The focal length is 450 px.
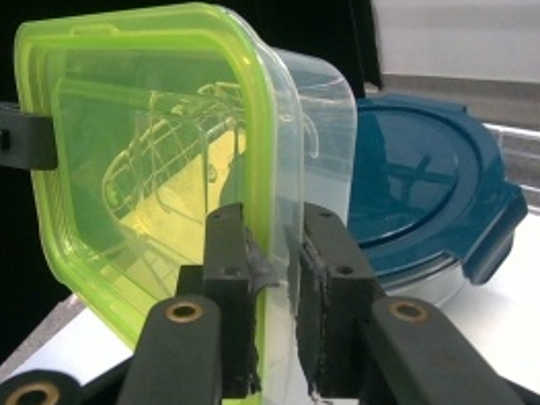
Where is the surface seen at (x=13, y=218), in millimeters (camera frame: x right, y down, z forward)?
(-703, 45, 1162)

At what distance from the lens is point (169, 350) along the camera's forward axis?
2.32 inches

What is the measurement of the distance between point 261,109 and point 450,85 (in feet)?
6.711

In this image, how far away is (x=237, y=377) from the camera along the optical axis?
2.94 inches

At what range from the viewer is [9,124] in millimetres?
190

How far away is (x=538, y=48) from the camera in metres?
1.618

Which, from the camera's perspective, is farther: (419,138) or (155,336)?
(419,138)

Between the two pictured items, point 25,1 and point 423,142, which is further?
point 25,1

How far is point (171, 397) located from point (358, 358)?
34mm

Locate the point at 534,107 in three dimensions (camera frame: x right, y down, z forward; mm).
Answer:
(938, -335, 1678)

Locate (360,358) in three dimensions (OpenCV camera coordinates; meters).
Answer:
(0.014, 0.025, 0.073)

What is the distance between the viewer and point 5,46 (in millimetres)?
1016

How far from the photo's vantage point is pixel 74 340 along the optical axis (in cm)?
57.1

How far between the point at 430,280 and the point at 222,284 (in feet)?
0.477

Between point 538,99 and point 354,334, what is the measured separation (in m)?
1.922

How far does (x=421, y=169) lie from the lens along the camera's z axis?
240 millimetres

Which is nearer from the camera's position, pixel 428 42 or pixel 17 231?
pixel 17 231

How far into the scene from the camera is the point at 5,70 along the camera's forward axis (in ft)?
3.409

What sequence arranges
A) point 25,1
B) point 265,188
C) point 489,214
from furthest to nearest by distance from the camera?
point 25,1 > point 489,214 > point 265,188

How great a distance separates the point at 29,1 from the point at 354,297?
1216 millimetres

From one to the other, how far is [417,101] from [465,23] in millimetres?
1667

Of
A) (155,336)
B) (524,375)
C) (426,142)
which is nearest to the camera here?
(155,336)

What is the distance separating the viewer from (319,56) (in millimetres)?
1470
